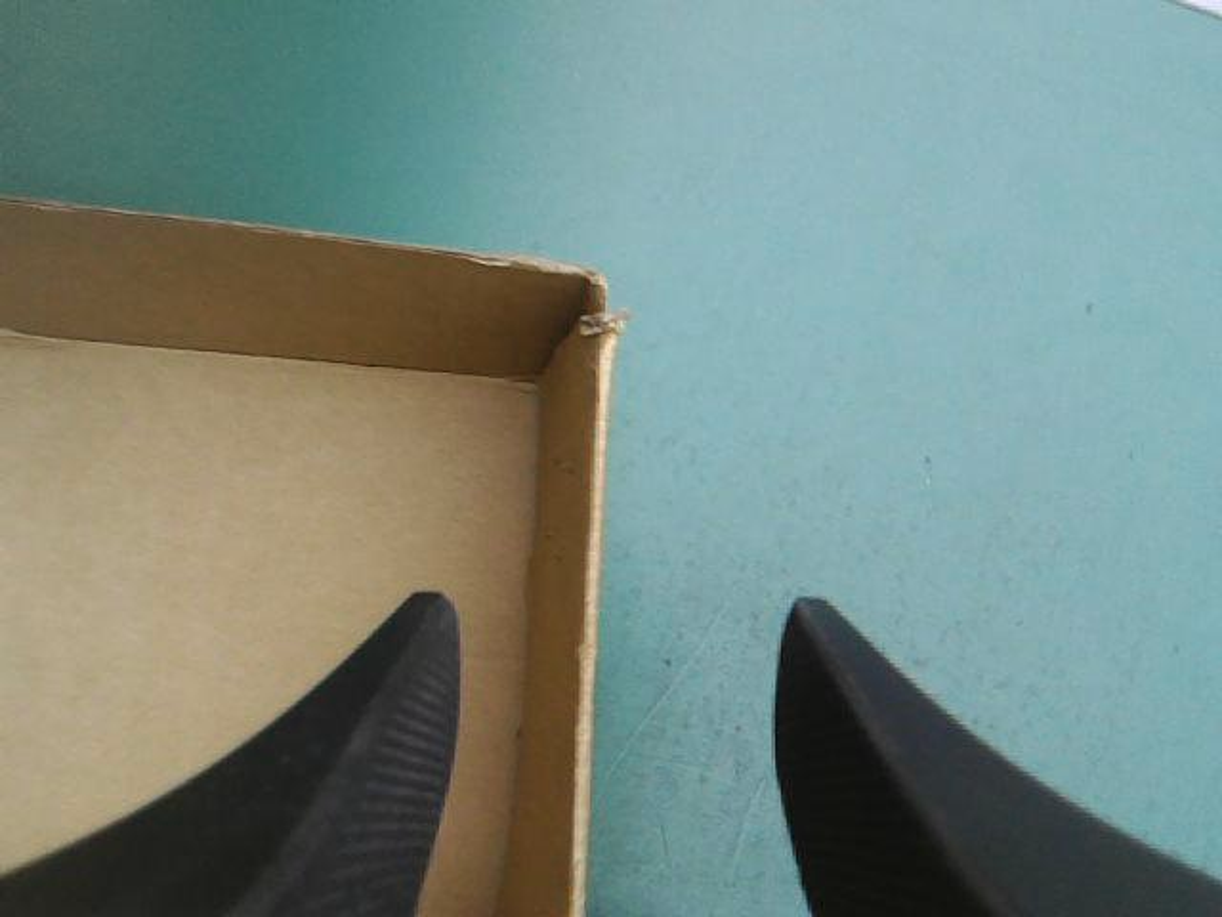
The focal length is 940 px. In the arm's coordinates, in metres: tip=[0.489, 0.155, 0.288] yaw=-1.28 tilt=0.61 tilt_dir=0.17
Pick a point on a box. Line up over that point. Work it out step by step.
Box: pixel (273, 434)
Spot straight below the gripper: (562, 652)
Error right in the picture ≈ -0.097 m
Error up in the picture ≈ 0.069 m
Picture right, in the arm's axes = (cos(yaw), sin(yaw)) = (cos(-1.28), sin(-1.28)) = (0.287, -0.958)
Picture up, in the arm's axes = (-sin(yaw), cos(yaw)) = (0.958, 0.287)
Move = error right × picture right + error up × picture up = -0.097 × (0.287, -0.958) + 0.069 × (0.958, 0.287) = (0.038, 0.113) m
Goal = tip + move = (0.489, 0.155) + (0.038, 0.113) = (0.527, 0.268) m
Length of the move = √(0.038² + 0.113²) = 0.119 m
Lined up before moving (within 0.02 m)? 0.119 ≥ 0.02, so no
